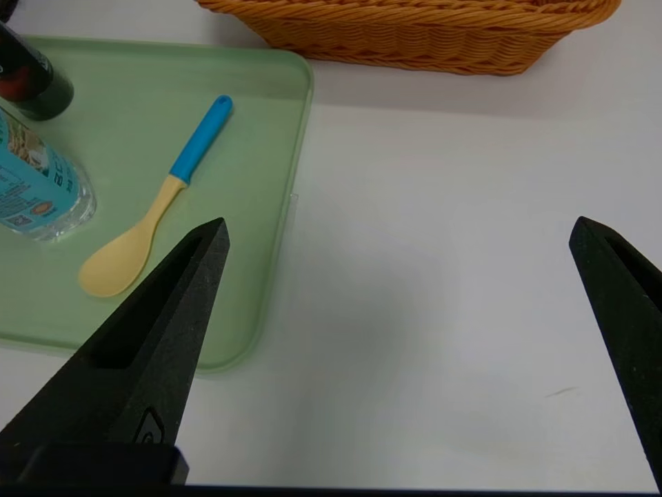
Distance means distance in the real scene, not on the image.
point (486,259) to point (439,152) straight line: 93 mm
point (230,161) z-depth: 361 mm
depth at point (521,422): 268 mm
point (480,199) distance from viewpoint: 325 mm
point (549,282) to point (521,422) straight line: 94 mm
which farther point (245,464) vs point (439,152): Point (439,152)
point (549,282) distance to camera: 296 mm
